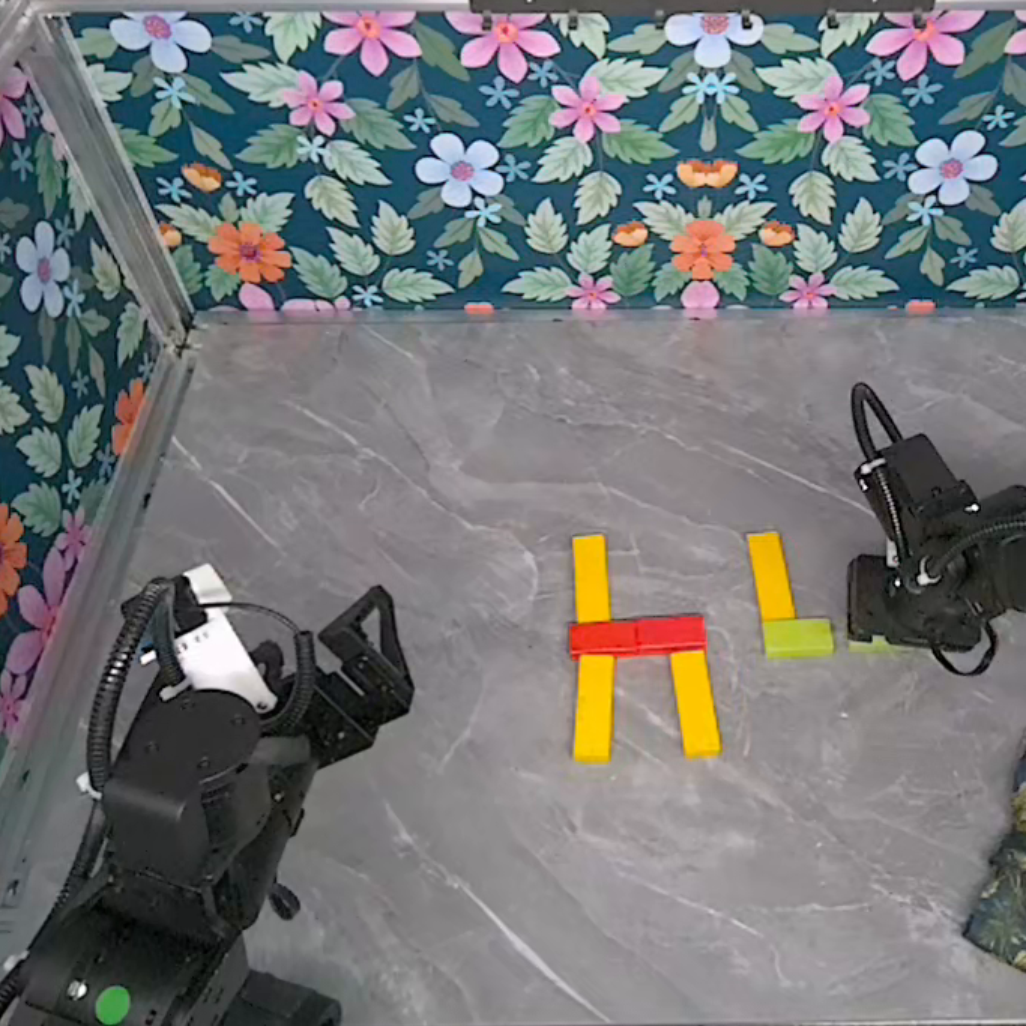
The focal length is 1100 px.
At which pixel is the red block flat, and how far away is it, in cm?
(586, 639), 97.0 cm
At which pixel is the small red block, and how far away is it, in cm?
(658, 633), 97.9 cm
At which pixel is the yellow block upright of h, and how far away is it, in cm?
(589, 556), 102.3 cm
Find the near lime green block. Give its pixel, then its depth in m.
(783, 640), 0.970 m
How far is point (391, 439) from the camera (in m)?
1.127
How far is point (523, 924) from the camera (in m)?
0.832
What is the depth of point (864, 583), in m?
0.887
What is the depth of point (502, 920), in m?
0.833
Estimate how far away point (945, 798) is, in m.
0.894
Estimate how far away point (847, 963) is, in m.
0.812
